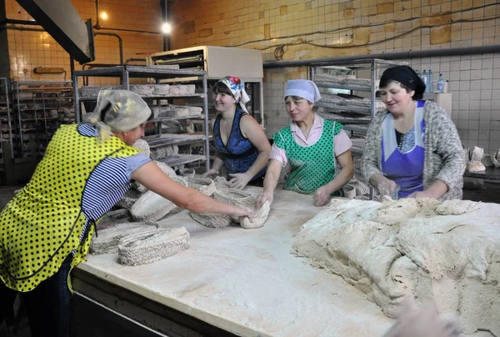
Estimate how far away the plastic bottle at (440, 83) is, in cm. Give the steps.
Opposite edges: (441, 73), (439, 93)
Real size ≈ 25.0 cm
Size in pixels = √((441 - 439)² + (93 - 73)²) = 20 px
Focal length ≈ 440 px
Depth = focal length × real size / size in pixels = 440 × 25.0 / 20 = 550.0 cm
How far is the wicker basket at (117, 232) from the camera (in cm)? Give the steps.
Opposite edges: (89, 246), (156, 227)
Real size ≈ 31.4 cm
Size in pixels = √((156 - 89)² + (246 - 227)²) = 70 px
Depth = focal length × real size / size in pixels = 440 × 31.4 / 70 = 197.4 cm
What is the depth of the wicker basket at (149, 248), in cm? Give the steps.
Opposite edges: (118, 255), (189, 234)
Real size ≈ 31.2 cm
Size in pixels = √((189 - 118)² + (255 - 234)²) = 74 px
Depth = focal length × real size / size in pixels = 440 × 31.2 / 74 = 185.5 cm
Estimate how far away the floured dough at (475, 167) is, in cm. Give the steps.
Opposite edges: (467, 167), (485, 167)
Real size ≈ 18.2 cm
Size in pixels = 485 - 467 = 18 px
Depth = focal length × real size / size in pixels = 440 × 18.2 / 18 = 444.9 cm
